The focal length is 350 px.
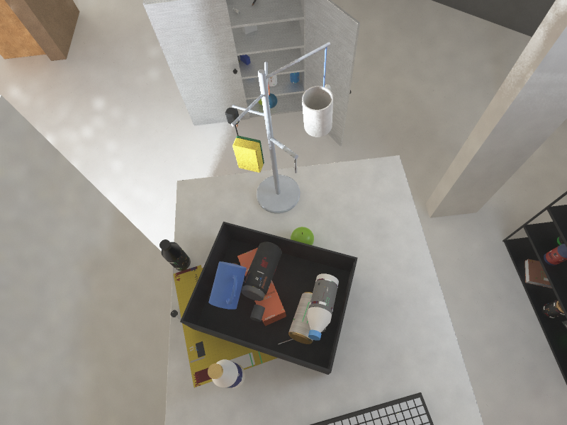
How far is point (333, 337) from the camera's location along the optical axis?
0.97m

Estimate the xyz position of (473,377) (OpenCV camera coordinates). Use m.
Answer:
(0.936, 0.811, 1.713)

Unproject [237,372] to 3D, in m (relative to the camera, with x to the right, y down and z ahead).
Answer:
(-0.111, 0.383, 0.830)

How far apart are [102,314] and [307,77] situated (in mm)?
1806

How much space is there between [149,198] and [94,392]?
1.39 metres

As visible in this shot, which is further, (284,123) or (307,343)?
(284,123)

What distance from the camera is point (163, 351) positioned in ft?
5.58

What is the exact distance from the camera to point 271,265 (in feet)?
3.12

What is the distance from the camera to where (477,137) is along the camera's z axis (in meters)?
1.52

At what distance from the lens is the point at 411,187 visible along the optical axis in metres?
2.22

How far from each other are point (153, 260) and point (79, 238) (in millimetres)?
607

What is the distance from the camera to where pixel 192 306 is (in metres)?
0.94

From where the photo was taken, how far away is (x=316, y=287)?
907mm

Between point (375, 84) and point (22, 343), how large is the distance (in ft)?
8.49

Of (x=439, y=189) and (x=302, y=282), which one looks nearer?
(x=302, y=282)

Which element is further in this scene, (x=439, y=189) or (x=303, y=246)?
(x=439, y=189)

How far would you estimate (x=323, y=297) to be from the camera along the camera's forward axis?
877 millimetres
